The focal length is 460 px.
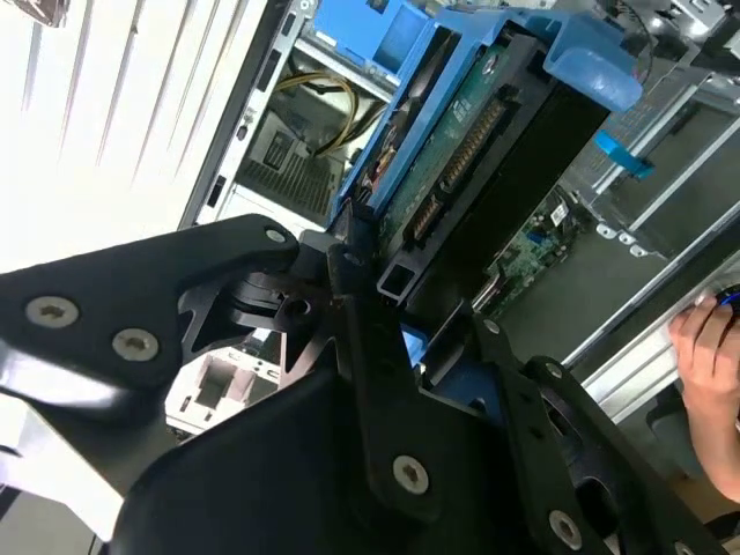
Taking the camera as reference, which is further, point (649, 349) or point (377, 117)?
point (649, 349)

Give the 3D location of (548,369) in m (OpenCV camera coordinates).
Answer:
(0.047, 0.024, 0.118)

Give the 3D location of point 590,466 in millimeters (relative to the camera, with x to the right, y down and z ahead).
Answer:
(48, 41, 97)

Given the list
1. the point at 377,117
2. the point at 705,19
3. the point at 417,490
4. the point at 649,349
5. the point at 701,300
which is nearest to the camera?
the point at 417,490

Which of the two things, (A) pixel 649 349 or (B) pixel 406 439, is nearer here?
(B) pixel 406 439

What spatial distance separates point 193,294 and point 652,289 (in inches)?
14.50

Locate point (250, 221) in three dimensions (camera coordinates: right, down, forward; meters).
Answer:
(-0.028, -0.013, 0.109)

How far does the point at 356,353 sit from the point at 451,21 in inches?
5.31

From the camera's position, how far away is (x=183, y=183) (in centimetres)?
31.6

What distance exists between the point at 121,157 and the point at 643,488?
0.540 m

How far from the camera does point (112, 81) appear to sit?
1.470ft

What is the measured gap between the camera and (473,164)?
0.354 ft

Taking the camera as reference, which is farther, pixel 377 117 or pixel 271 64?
pixel 377 117

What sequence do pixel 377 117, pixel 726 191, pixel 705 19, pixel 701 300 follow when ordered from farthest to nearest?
pixel 701 300, pixel 377 117, pixel 726 191, pixel 705 19

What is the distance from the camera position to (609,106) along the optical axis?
0.313 ft

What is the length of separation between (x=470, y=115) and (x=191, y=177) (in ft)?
0.817

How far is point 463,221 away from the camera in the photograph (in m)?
0.113

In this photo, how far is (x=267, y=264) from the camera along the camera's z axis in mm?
103

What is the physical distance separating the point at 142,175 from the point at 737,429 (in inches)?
33.21

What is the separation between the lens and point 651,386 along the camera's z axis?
0.644m

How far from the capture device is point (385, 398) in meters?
0.075

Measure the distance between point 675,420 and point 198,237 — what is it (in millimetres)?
857

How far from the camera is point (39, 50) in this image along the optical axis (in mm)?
435
